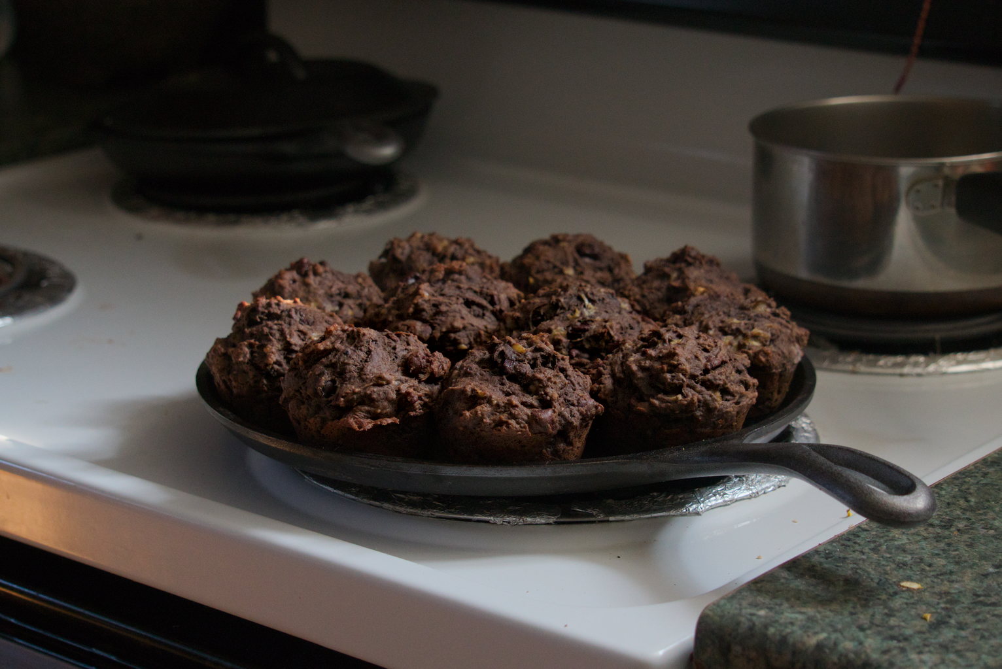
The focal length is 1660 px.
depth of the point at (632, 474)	691 mm.
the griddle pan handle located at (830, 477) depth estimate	641 mm.
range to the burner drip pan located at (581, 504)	713 mm.
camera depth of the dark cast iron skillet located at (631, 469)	688 mm.
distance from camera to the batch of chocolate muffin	712 mm.
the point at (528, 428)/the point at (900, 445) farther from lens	The point at (900, 445).
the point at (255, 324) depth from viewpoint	760 mm.
